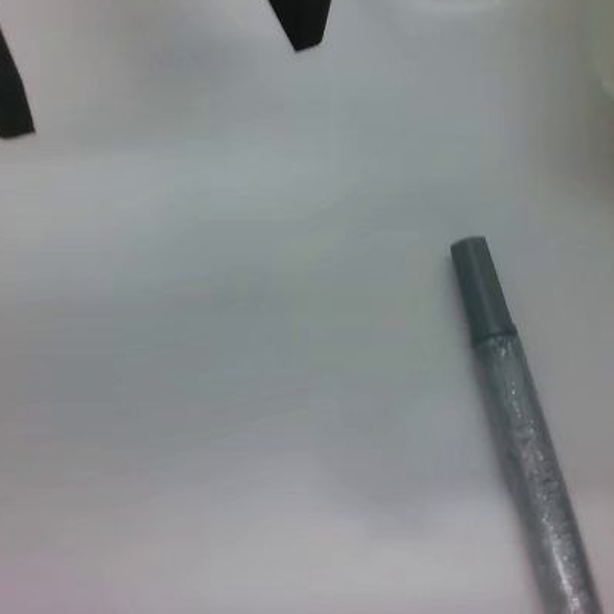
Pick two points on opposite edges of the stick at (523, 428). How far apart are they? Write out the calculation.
True size ~ 1.6 cm
Endpoints: (493, 438), (545, 422)
Size in the image = sqrt((545 - 493)**2 + (438 - 422)**2) = 54 px
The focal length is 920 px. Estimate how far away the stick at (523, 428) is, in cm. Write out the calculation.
Distance from the camera = focal length * true size / size in the image = 920 * 1.6 / 54 = 27.3 cm
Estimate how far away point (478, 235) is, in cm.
29.6
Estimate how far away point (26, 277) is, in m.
0.297
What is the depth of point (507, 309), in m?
0.285
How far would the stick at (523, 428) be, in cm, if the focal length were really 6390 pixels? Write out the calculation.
Distance from the camera = focal length * true size / size in the image = 6390 * 1.6 / 54 = 189.3 cm
